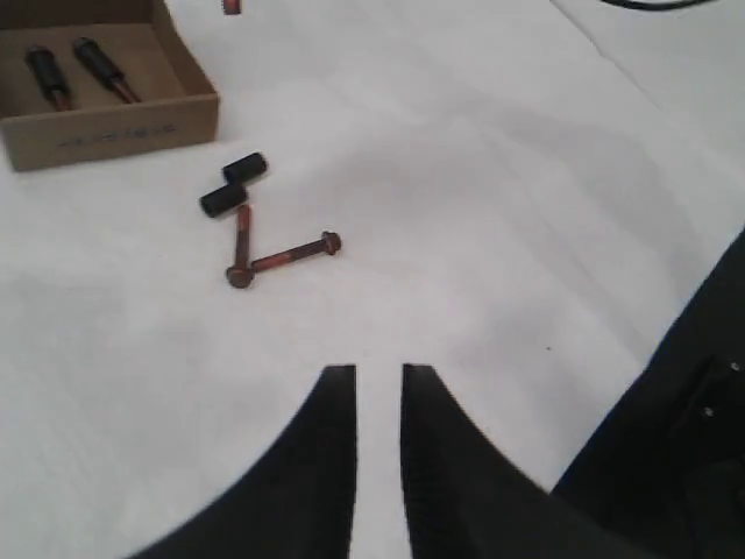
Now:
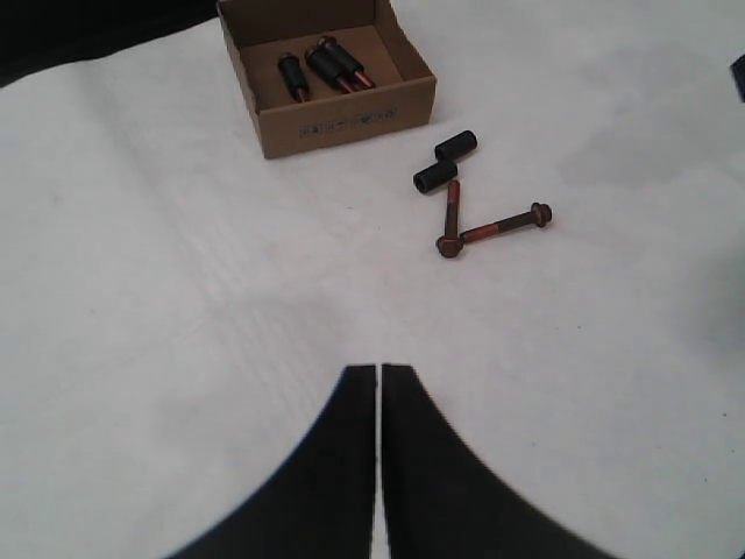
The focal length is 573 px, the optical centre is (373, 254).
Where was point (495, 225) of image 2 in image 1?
[286, 254]
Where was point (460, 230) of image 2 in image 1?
[251, 258]
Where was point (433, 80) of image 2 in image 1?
[216, 99]
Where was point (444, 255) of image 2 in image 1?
[233, 285]
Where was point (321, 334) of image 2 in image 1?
[87, 385]
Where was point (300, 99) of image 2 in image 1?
[57, 104]
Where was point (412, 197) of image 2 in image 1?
[198, 221]
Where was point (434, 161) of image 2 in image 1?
[222, 183]
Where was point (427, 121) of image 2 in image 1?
[213, 138]
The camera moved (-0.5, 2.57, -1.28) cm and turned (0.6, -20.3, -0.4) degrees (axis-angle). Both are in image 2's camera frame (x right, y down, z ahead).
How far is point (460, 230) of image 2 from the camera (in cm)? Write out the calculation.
Match in image 1: (251, 258)
Lens distortion: small
Corrected for the turn = (251, 258) rotated by (-0.6, 20.3, 0.4) degrees = (456, 264)
Disparity in y = 264 - 230 = 34 px
Pixels from centre = 264 - 254 = 10 px
Depth = (focal length * move down - pixels from centre * move ahead) / disparity = (573 * 2.57 - 10 * (-1.28)) / 34 = (1472.61 - (-12.8)) / 34 = 1485.41 / 34 = 43.7 cm
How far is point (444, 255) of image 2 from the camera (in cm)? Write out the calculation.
Match in image 1: (233, 285)
Lens distortion: small
Corrected for the turn = (233, 285) rotated by (-0.6, 20.3, 0.4) degrees = (439, 290)
Disparity in y = 290 - 255 = 35 px
Pixels from centre = 290 - 254 = 36 px
Depth = (focal length * move down - pixels from centre * move ahead) / disparity = (573 * 2.57 - 36 * (-1.28)) / 35 = (1472.61 - (-46.08)) / 35 = 1518.69 / 35 = 43.4 cm
